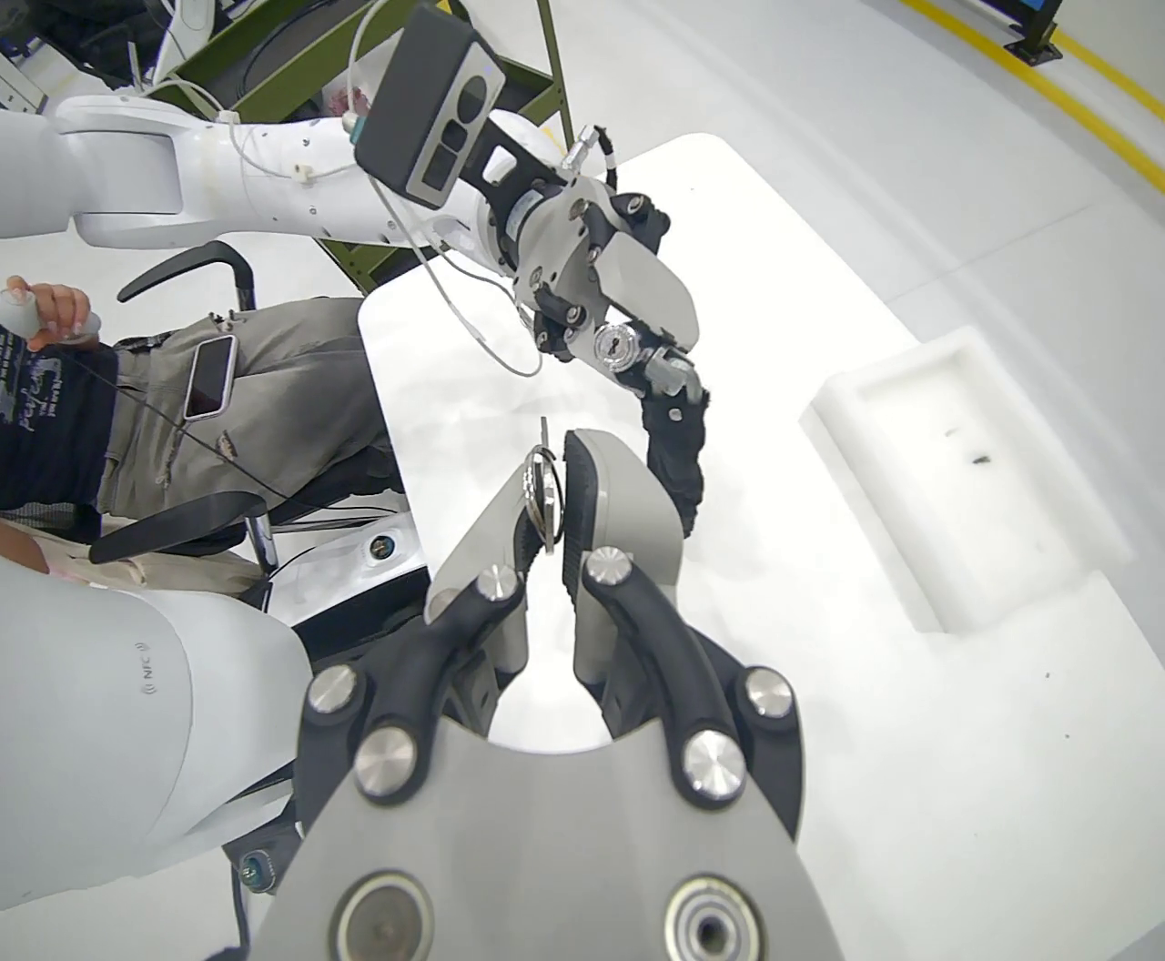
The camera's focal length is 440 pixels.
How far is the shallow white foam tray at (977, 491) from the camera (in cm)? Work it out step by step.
True span ~ 25.3 cm
Opposite edges: (894, 357), (1031, 601)
Apparent span = sqrt((1031 - 894)**2 + (601 - 357)**2) = 280 px
Depth = focal length * true span / apparent span = 440 * 25.3 / 280 = 39.8 cm
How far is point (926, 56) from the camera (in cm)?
141.1
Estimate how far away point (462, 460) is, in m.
0.522
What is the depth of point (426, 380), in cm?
57.0
